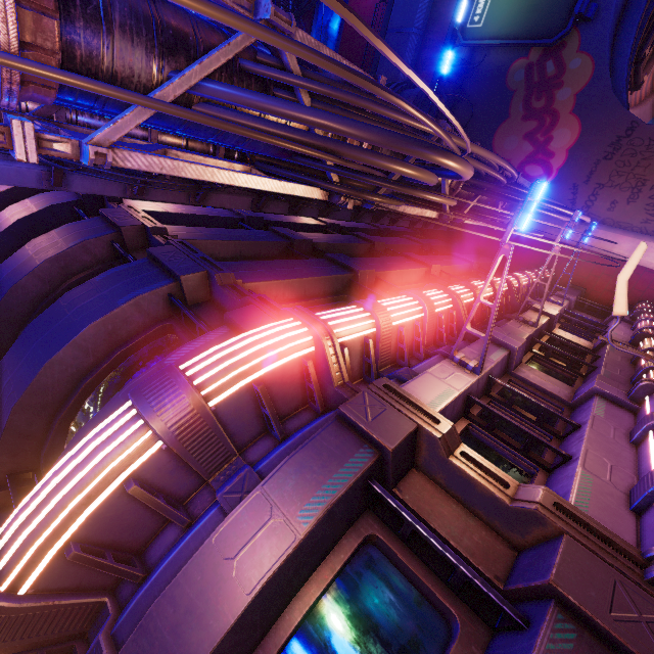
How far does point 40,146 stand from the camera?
322cm

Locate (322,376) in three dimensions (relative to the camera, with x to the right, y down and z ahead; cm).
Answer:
(-7, 71, 470)

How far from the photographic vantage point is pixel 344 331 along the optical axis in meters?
5.20

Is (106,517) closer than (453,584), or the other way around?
(453,584)

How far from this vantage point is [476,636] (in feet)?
9.03

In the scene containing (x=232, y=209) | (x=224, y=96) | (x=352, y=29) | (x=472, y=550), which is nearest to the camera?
(x=472, y=550)

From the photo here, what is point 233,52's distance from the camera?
3.84m

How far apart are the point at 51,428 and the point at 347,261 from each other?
8268 mm

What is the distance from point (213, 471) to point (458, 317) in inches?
264

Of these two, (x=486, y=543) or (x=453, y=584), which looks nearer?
(x=453, y=584)

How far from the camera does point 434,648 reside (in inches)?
113

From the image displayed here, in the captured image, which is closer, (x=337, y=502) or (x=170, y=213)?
(x=337, y=502)

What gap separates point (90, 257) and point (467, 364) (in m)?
8.35

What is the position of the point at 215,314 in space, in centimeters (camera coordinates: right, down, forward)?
(-205, -23, 598)

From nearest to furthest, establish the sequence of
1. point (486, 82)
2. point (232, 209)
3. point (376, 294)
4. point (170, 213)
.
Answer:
point (376, 294) < point (170, 213) < point (232, 209) < point (486, 82)

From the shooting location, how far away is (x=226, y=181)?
471 cm

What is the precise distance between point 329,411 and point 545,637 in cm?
298

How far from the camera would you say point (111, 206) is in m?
9.18

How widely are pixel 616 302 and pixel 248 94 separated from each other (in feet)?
23.2

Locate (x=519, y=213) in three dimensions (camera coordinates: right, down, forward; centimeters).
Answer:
(297, -176, 504)

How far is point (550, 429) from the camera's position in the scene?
19.0 ft

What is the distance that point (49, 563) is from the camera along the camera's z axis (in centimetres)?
313

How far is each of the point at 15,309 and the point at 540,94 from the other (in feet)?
76.1
